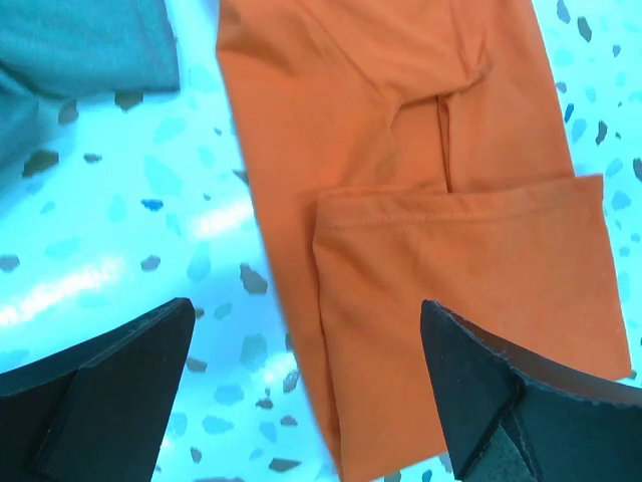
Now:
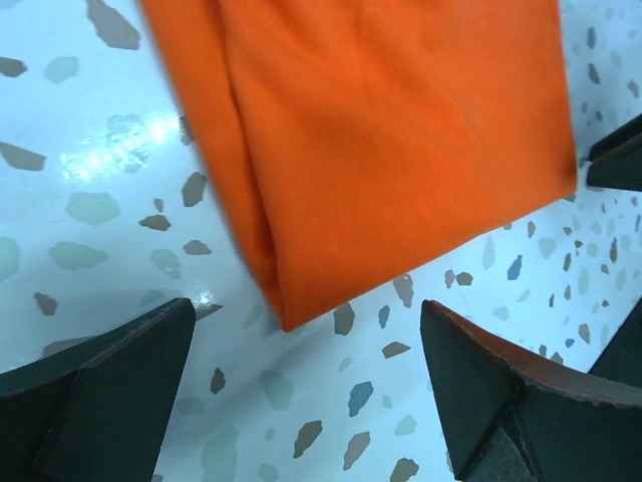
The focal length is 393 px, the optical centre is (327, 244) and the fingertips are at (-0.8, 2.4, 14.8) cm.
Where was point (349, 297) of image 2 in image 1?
[394, 471]
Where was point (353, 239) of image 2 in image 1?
[399, 428]
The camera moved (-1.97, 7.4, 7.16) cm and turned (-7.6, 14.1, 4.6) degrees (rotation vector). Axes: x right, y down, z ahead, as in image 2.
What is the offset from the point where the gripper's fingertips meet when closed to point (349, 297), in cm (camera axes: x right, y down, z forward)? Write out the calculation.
Same point in image 1: (394, 471)
Lens distortion: small
With the camera's turn undone = (394, 471) rotated by (7.6, -14.1, -4.6) degrees = (310, 401)
Shift in y = 401 − 297 = 104 px
Pixels from centre = 401 − 244 = 157 px
Depth = (focal length × move down − pixels from centre × move ahead) ÷ shift = (393 × 7.4 − 157 × 7.16) ÷ 104 = (2908.2 − 1124.12) ÷ 104 = 1784.08 ÷ 104 = 17.2 cm
Right of the camera = (x − centre x) × depth ÷ focal length = (349 − 327) × 17.2 ÷ 393 = 1.0 cm
Down from the camera = (y − centre y) × depth ÷ focal length = (297 − 244) × 17.2 ÷ 393 = 2.3 cm
From the fingertips = (right, down, depth) − fingertips = (1.0, 2.3, 17.2) − (-0.8, 2.4, 14.8) = (1.8, -0.1, 2.4) cm
Between the fingers? no
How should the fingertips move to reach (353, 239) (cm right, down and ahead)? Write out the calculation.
Same point in image 1: (399, 428)
Lens distortion: small
With the camera's turn undone = (399, 428) rotated by (7.6, -14.1, -4.6) degrees = (312, 363)
Shift in y = 363 − 239 = 124 px
Pixels from centre = 363 − 244 = 119 px
Depth = (focal length × move down − pixels from centre × move ahead) ÷ shift = (393 × 7.4 − 119 × 7.16) ÷ 124 = (2908.2 − 852.04) ÷ 124 = 2056.16 ÷ 124 = 16.6 cm
Right of the camera = (x − centre x) × depth ÷ focal length = (353 − 327) × 16.6 ÷ 393 = 1.1 cm
Down from the camera = (y − centre y) × depth ÷ focal length = (239 − 244) × 16.6 ÷ 393 = -0.2 cm
From the fingertips = (right, down, depth) − fingertips = (1.1, -0.2, 16.6) − (-0.8, 2.4, 14.8) = (1.9, -2.6, 1.8) cm
Between the fingers? no
